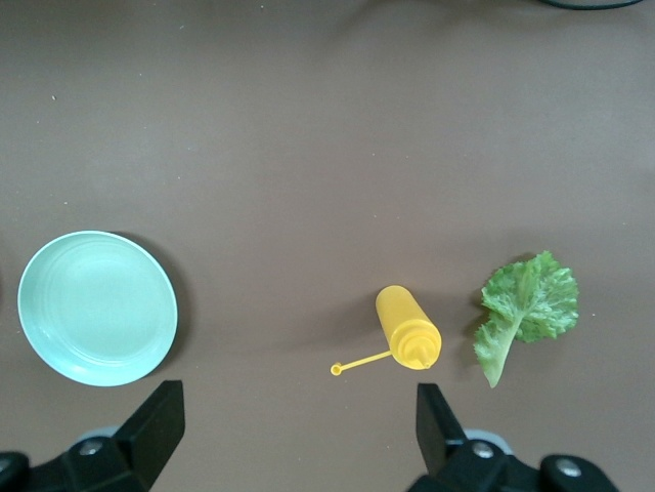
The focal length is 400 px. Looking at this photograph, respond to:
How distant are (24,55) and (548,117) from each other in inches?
24.92

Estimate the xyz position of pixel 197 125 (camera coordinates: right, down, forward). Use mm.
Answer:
(-161, -149, 479)

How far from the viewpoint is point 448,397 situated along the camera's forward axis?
0.522 m

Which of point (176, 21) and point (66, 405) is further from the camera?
point (66, 405)

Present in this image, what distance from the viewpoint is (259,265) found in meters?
0.501

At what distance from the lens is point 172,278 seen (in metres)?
0.506

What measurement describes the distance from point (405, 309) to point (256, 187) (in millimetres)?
232

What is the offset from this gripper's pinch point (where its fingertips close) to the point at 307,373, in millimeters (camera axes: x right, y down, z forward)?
(-19, 105, 356)

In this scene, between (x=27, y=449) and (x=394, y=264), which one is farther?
(x=27, y=449)

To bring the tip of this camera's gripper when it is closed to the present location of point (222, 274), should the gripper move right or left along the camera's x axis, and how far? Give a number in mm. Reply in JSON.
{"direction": "left", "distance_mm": 126}

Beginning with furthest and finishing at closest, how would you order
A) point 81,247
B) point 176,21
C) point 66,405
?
point 66,405
point 81,247
point 176,21

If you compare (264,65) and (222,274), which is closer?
(264,65)

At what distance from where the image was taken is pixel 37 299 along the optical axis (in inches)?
19.64

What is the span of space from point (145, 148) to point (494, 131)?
425 mm

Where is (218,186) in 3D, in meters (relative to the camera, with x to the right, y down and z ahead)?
(-0.138, -0.077, 0.489)

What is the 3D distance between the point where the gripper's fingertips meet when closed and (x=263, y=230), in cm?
34.9

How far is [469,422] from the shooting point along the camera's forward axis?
0.526 metres

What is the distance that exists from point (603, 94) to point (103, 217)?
2.060 ft

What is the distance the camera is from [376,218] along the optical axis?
49.1 centimetres

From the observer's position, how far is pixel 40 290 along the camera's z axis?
19.61 inches

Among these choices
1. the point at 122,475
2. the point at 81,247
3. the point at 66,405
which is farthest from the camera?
the point at 66,405

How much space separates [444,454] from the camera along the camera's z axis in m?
0.113

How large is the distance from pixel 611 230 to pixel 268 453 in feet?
1.742

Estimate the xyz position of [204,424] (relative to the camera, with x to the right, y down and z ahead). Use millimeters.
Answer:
(-170, 239, 532)

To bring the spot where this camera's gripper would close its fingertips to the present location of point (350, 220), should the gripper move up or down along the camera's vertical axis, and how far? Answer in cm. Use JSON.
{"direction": "up", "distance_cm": 9.3}

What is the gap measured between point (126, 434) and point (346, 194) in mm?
400

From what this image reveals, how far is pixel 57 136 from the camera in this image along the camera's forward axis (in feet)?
1.587
